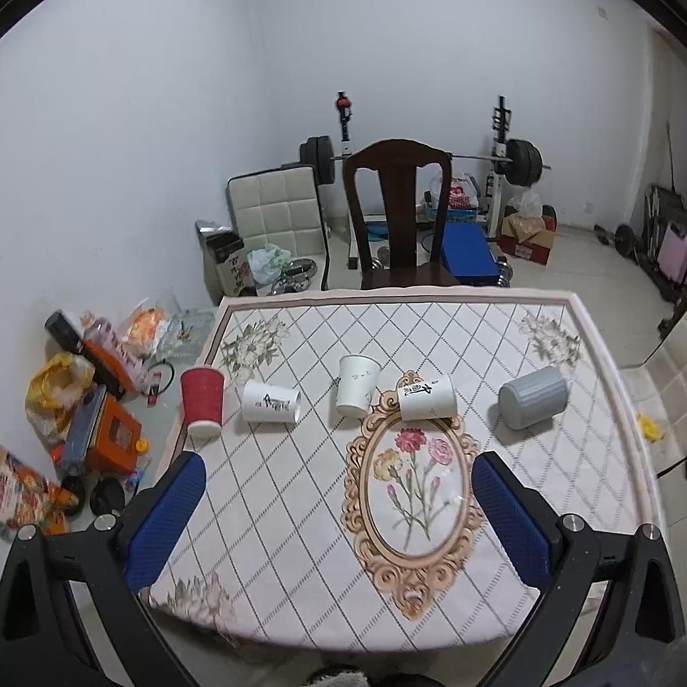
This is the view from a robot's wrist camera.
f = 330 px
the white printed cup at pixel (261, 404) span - 10 centimeters
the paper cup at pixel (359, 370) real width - 6 centimeters
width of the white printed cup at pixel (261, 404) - 6 centimeters
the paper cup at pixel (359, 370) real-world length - 10 centimeters
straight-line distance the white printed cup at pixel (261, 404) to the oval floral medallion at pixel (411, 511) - 28 centimeters
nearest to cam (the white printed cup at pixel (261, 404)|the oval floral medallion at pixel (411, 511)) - the oval floral medallion
